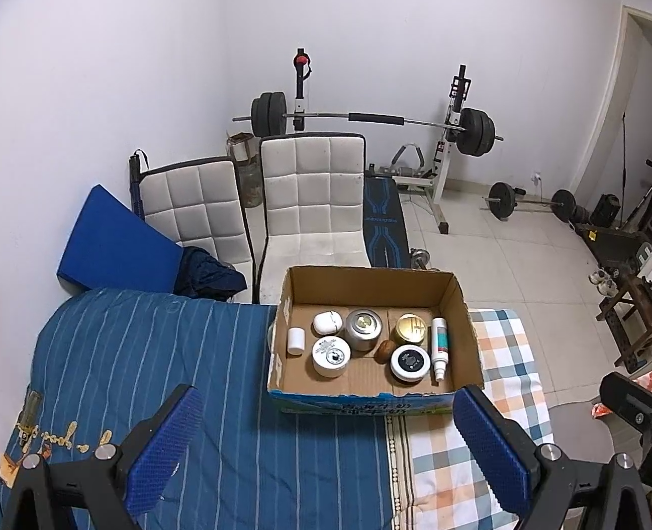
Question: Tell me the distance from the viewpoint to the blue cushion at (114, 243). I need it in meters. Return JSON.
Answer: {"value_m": 0.819}

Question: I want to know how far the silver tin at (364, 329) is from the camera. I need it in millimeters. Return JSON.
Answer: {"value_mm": 585}

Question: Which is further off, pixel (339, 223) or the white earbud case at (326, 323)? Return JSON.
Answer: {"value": "pixel (339, 223)"}

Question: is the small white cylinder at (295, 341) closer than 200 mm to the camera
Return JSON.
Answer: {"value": false}

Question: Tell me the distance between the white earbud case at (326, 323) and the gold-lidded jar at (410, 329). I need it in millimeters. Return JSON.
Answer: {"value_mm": 172}

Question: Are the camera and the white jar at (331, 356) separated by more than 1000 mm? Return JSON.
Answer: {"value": false}

